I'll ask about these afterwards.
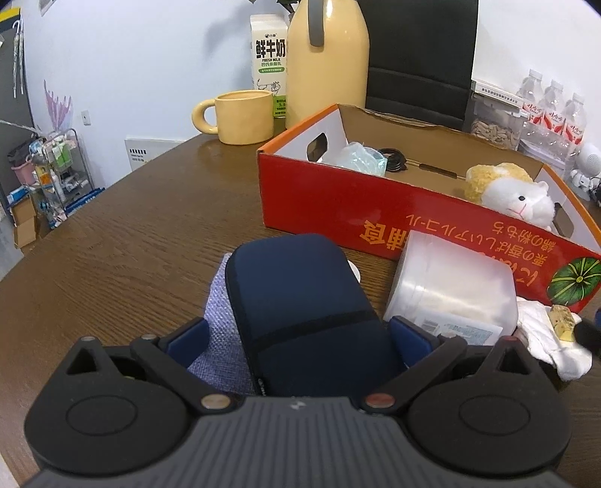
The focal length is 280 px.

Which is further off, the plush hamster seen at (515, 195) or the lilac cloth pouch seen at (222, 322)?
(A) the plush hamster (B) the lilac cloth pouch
A
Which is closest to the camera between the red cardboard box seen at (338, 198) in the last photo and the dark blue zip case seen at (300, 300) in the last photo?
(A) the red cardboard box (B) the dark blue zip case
B
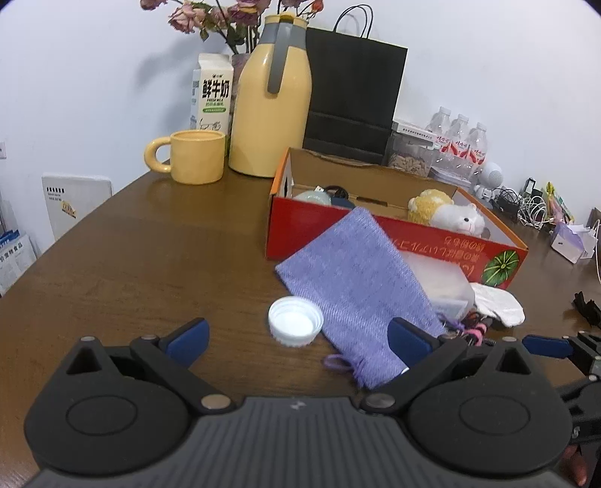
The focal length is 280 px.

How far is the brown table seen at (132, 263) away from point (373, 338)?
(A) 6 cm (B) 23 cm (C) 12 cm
B
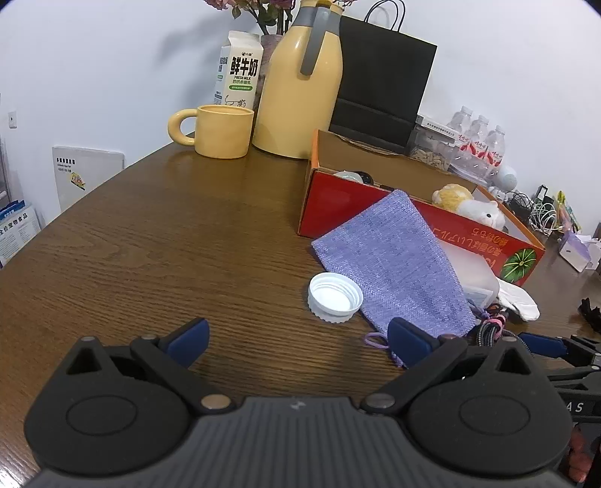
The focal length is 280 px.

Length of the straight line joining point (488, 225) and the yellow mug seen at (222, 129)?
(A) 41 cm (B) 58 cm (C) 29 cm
A
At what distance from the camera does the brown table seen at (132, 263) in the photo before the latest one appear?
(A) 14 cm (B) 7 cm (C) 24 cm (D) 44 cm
C
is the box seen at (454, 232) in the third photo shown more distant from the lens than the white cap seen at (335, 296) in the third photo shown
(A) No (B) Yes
B
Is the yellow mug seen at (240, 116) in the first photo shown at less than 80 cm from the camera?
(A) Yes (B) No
A
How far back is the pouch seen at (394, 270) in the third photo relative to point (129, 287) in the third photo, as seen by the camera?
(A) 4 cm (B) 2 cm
A
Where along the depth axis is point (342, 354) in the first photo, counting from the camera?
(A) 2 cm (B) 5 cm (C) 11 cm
C
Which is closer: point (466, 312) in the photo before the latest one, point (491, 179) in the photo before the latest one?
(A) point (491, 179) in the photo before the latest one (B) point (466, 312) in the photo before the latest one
B
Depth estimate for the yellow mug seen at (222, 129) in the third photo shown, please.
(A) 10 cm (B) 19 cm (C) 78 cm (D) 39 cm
D
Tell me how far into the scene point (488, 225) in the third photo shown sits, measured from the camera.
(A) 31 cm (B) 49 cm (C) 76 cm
A
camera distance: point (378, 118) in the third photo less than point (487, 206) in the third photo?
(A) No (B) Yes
A
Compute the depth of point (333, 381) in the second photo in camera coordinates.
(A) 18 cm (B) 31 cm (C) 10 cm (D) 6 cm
A
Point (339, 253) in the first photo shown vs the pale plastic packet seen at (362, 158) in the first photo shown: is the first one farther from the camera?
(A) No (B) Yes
A
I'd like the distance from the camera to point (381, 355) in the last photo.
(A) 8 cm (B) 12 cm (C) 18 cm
C
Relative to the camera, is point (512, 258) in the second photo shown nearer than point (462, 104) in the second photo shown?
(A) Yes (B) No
A
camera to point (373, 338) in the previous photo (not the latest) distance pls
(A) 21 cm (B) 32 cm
A
